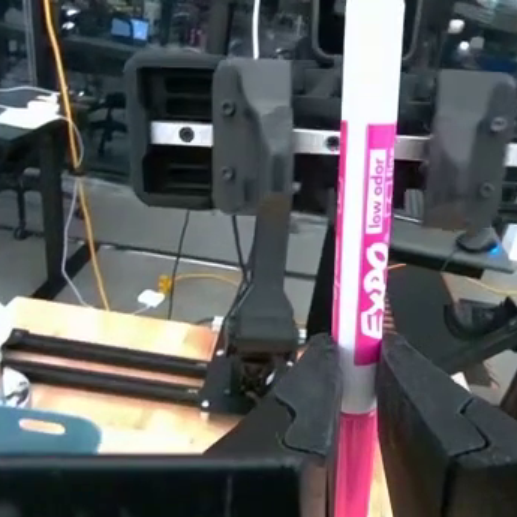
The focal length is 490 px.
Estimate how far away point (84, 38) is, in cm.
293.4
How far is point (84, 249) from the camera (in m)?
2.24
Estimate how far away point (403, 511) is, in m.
0.08
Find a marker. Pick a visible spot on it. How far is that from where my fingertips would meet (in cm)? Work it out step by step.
Where the fingertips would meet: pixel (359, 359), depth ≈ 11.0 cm
Marker: pixel (351, 271), depth ≈ 9.6 cm
Ahead = object depth − fingertip depth = 9.6 − 11.0 = -1.4 cm
Right of the fingertips ≈ -0.3 cm
Down from the fingertips ≈ -2.0 cm
Distance = √(ahead² + right² + down²) = √((-1.4)² + (-0.3)² + (-2.0)²) = 2.5 cm
